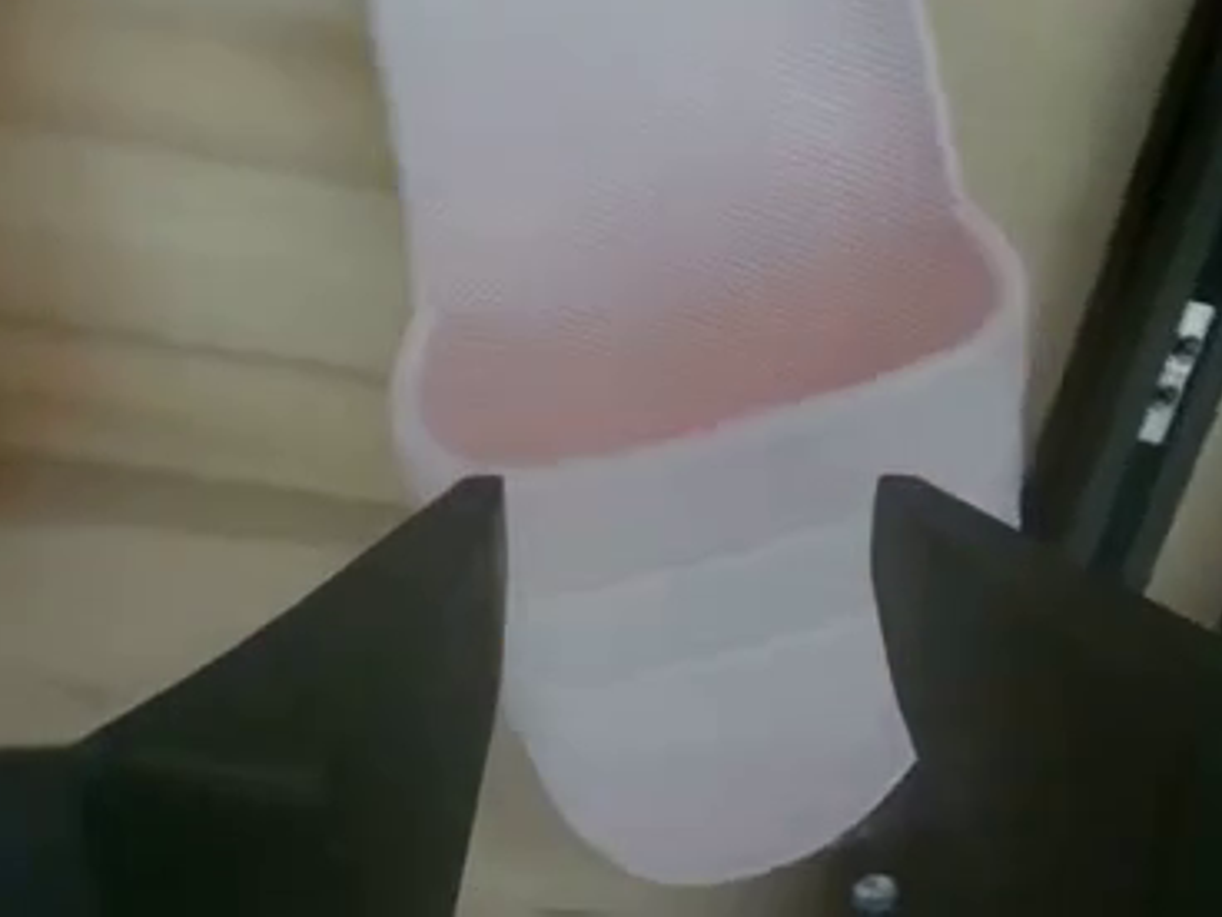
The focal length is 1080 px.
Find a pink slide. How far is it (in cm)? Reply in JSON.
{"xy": [662, 154], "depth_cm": 18.0}
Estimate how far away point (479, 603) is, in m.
0.086
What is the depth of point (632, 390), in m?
0.179
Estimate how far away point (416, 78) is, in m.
0.173
